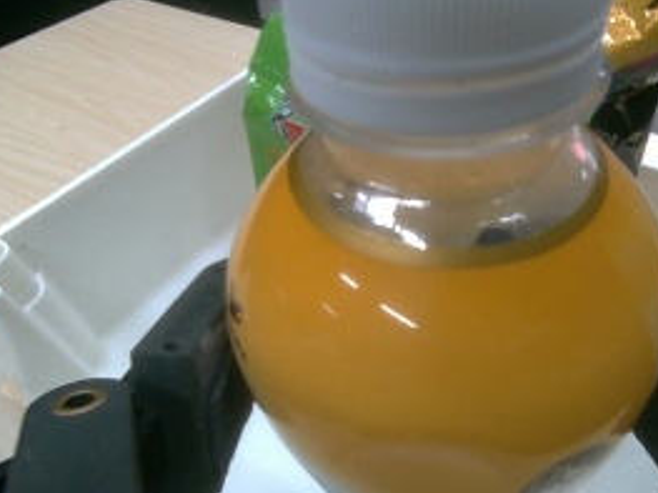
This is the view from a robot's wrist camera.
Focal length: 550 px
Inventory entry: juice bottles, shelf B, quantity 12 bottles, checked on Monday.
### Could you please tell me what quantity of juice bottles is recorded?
12 bottles

### Tell me the distance from the camera to the tray wall at pixel 101,264. Answer in a sentence.
The camera is 10.6 inches from the tray wall at pixel 101,264.

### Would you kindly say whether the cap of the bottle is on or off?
It is on.

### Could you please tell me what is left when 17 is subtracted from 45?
Subtracting 17 from 45 leaves 28.

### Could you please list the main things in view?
Bottle of orange liquid, white tray, shiny wrappers, black gripper parts, table

### What's the depth of the spot at 213,103 in this frame? Tell me briefly.
About 11.4 inches from the camera.

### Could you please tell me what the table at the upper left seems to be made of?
It seems to be made of light-coloured wood or a wood-look laminate.

